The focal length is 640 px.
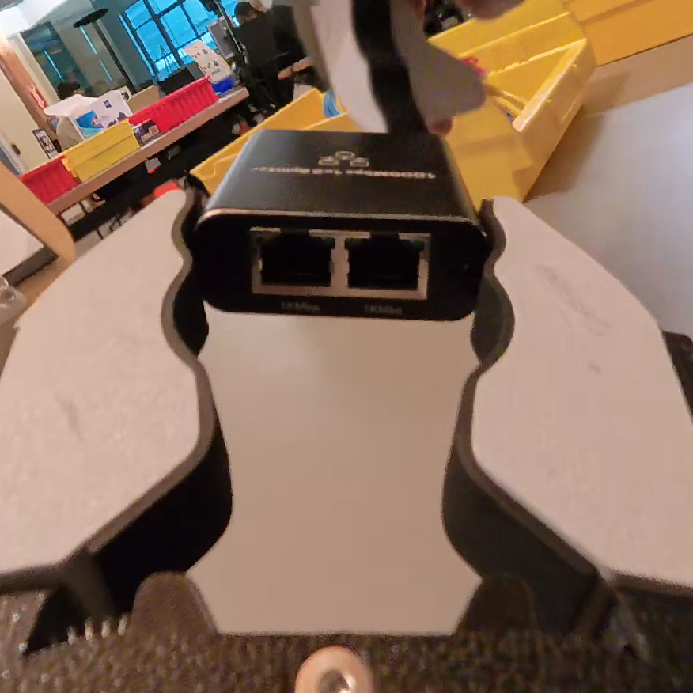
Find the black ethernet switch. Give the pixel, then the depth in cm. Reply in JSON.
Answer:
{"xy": [341, 237], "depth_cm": 11.2}

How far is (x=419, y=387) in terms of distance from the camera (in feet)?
1.016

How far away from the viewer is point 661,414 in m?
0.079

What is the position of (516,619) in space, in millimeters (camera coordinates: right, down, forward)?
(15, 23, 61)

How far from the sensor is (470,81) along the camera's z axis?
233mm

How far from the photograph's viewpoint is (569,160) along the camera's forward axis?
1.459ft

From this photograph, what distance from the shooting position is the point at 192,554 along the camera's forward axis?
79 millimetres

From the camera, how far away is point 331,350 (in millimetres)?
380

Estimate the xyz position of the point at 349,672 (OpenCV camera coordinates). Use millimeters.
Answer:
(0, 25, 56)

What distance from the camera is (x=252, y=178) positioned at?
0.405ft

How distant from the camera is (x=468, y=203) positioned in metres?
0.118

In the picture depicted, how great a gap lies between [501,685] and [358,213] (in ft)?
0.250
